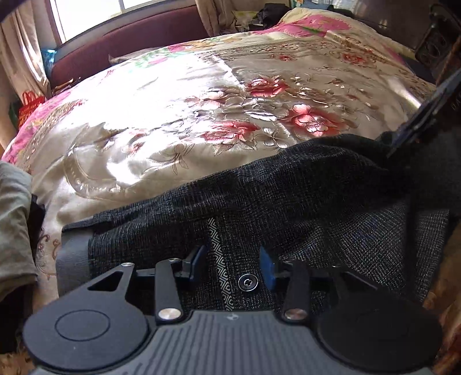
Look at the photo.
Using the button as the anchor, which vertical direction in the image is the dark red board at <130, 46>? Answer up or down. up
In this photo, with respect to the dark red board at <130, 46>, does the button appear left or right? right
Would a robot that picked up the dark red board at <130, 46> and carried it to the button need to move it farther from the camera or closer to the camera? closer
